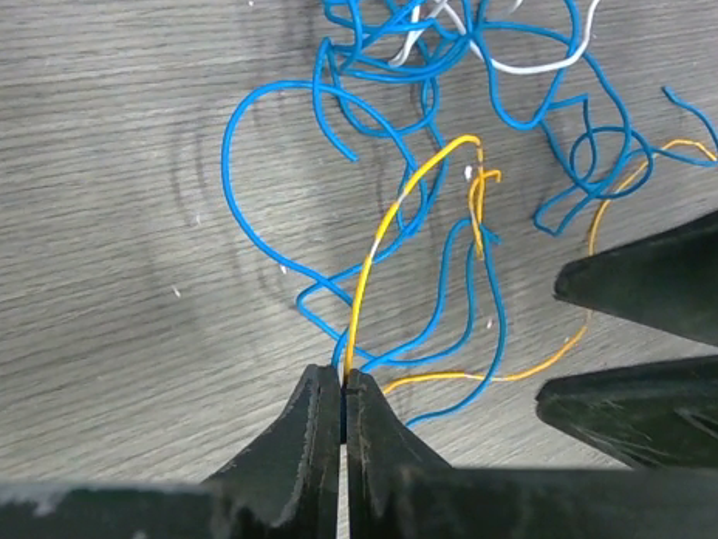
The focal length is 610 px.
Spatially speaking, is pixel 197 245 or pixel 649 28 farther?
pixel 649 28

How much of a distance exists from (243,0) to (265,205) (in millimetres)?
58

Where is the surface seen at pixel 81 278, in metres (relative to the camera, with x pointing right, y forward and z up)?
(-0.076, 0.164, -0.002)

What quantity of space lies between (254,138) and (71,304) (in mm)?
70

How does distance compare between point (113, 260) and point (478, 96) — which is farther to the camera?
point (478, 96)

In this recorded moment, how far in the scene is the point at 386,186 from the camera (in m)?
0.210

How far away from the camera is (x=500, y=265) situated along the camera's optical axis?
0.243 m

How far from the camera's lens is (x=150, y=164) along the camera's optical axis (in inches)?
6.67

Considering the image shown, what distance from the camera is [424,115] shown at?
0.204m

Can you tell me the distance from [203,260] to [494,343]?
0.127 meters

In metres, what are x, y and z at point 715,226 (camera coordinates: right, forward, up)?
(0.110, 0.187, 0.013)

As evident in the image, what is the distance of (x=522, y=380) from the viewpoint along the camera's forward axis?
0.261 meters

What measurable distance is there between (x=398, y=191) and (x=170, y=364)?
0.310 feet

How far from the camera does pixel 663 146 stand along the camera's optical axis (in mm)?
283

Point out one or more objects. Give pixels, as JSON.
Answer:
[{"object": "blue cable", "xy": [376, 31]}, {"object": "white cable", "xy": [508, 65]}, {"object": "orange-yellow cable", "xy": [387, 219]}]

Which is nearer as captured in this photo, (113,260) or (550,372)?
(113,260)

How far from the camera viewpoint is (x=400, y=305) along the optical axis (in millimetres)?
221

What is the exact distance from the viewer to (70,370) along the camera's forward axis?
166 mm
